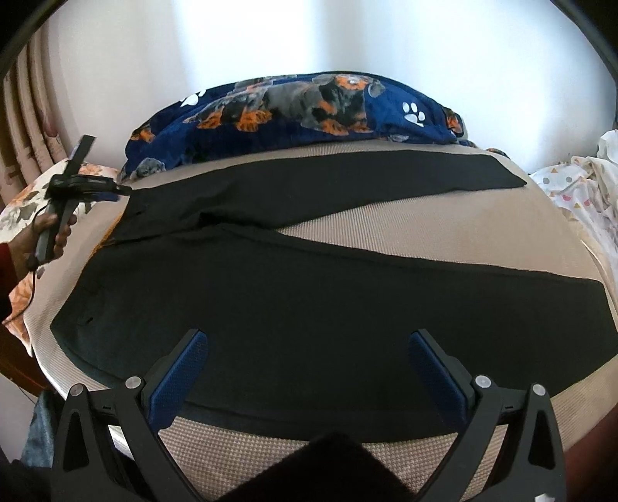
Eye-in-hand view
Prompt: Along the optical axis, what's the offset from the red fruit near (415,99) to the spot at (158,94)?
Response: I can't spot any red fruit.

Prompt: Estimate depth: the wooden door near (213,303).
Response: I don't see a wooden door.

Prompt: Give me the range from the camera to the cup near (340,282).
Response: I can't tell, because I don't see any cup.

Prompt: At which pixel can you see a blue dog-print blanket, and how far away, in cm?
Response: (309,112), 39.6 cm

Prompt: What's the depth of the spot at (409,234) in this frame?
Response: I'd say 27.4 cm.

Prompt: Give the pixel coordinates of the beige mattress.
Response: (425,219)

